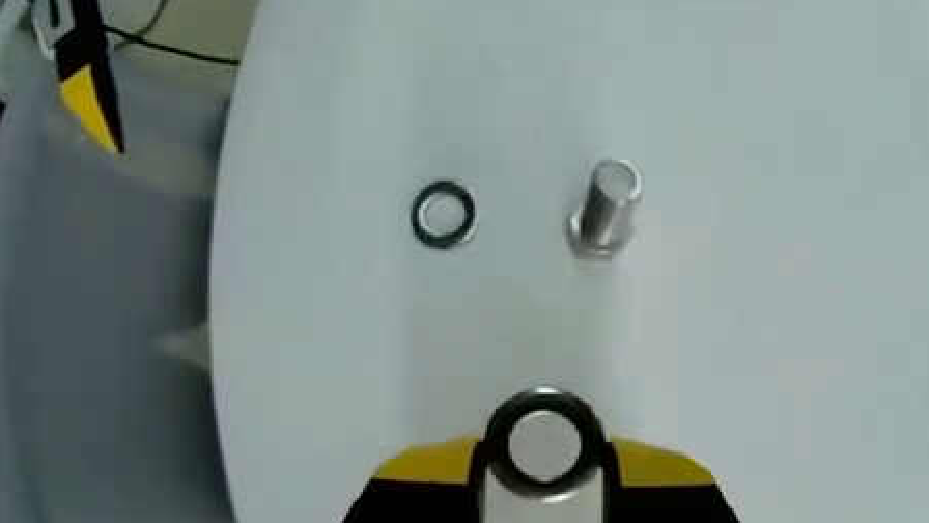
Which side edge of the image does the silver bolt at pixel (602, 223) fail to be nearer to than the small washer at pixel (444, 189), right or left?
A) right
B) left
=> B
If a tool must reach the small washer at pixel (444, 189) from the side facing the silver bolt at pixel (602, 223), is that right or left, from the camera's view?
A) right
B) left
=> A
